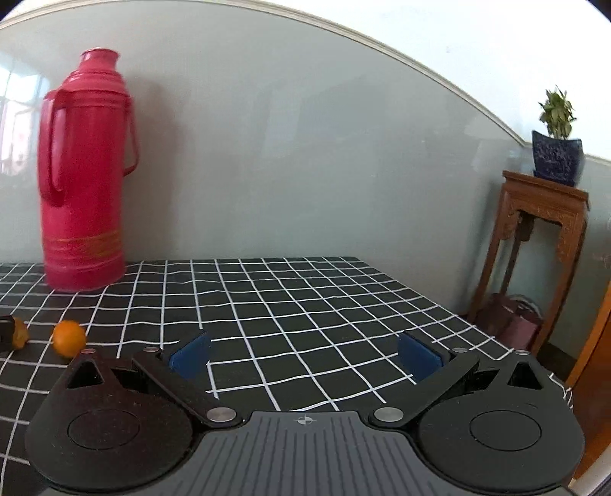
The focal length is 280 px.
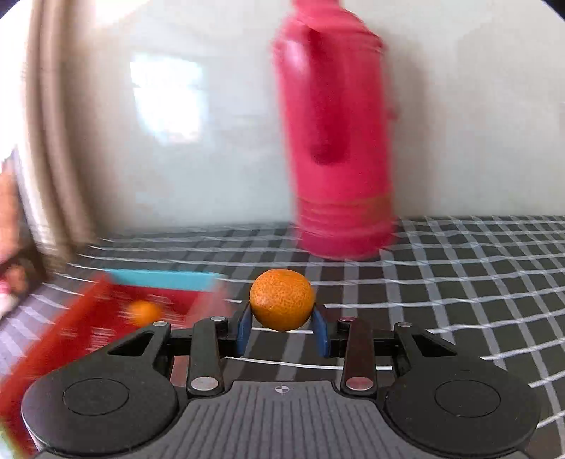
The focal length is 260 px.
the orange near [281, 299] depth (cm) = 11.5
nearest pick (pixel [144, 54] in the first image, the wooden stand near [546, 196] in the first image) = pixel [144, 54] in the first image
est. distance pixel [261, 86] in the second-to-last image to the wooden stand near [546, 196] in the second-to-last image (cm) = 82.1
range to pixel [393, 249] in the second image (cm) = 32.8
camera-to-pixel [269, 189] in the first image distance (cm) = 54.1
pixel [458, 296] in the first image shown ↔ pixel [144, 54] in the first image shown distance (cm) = 116.4
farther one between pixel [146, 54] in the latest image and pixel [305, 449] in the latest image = pixel [146, 54] in the latest image
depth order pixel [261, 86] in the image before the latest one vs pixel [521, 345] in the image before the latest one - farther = pixel [521, 345] in the image before the latest one
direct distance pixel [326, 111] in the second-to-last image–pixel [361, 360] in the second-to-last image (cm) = 49.0
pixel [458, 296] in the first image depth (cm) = 95.4
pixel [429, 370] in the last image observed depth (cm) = 5.7
